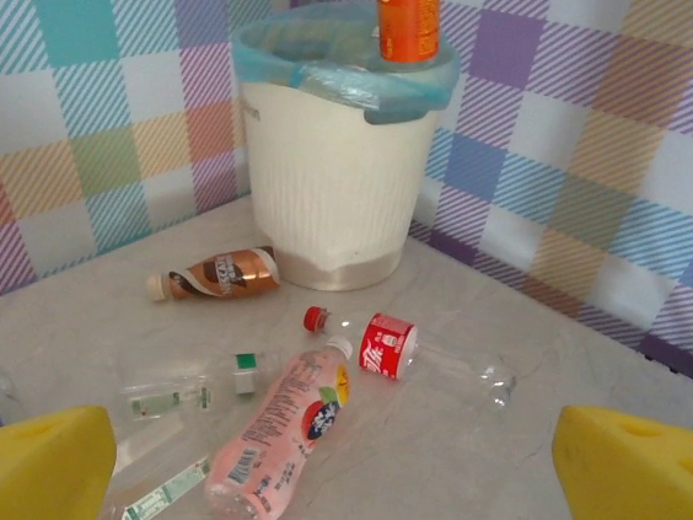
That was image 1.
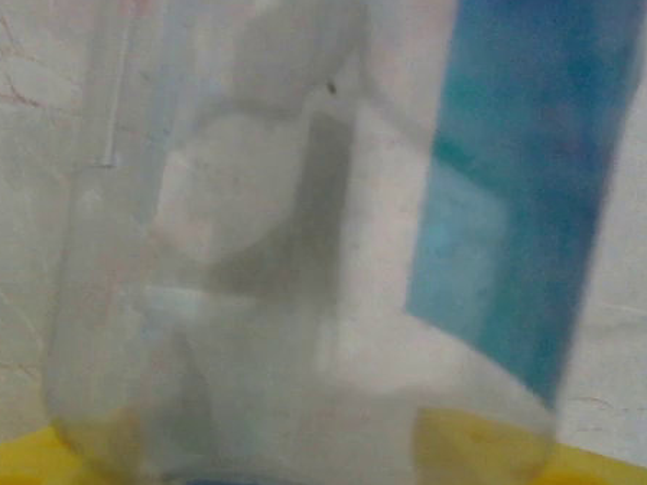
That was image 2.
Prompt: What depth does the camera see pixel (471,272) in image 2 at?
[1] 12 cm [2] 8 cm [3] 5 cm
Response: 1

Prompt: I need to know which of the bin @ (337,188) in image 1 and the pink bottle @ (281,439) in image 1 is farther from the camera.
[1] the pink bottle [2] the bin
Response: 2

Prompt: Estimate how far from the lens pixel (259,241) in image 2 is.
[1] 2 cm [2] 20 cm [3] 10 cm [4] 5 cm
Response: 3

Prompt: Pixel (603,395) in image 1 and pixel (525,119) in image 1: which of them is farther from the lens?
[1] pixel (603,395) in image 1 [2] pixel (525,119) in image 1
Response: 2

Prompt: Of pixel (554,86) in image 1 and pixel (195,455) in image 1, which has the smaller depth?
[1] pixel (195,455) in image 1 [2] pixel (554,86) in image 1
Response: 1

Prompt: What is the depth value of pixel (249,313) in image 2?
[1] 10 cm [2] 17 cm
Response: 1

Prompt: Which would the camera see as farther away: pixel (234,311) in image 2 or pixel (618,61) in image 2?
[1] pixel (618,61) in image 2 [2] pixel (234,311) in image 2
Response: 1

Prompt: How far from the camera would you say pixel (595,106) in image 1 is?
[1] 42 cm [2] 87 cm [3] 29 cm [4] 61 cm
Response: 4

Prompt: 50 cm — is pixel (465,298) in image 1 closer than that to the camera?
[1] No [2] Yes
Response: 1

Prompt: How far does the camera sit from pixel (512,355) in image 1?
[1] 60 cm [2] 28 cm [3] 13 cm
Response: 1

